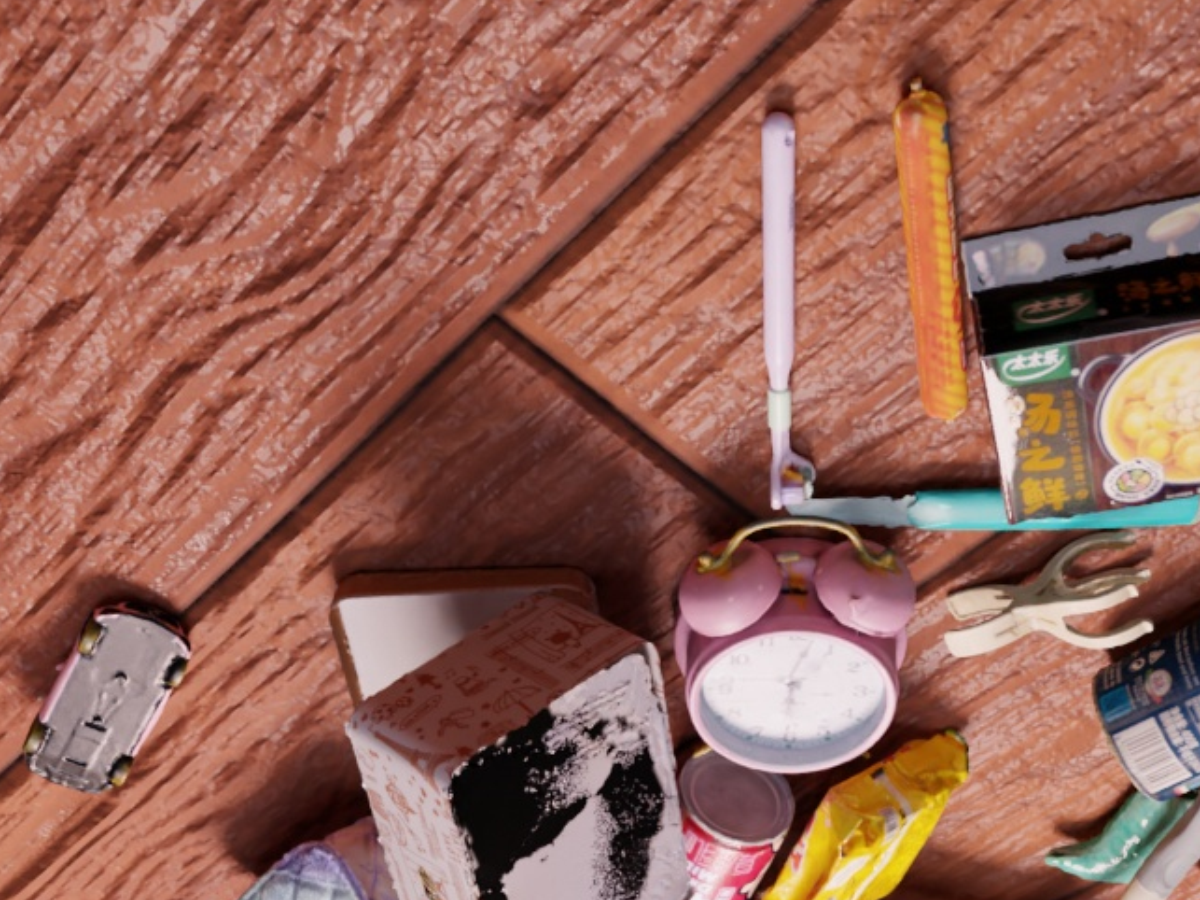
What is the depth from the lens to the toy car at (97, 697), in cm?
87.8
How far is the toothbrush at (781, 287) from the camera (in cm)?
72.8
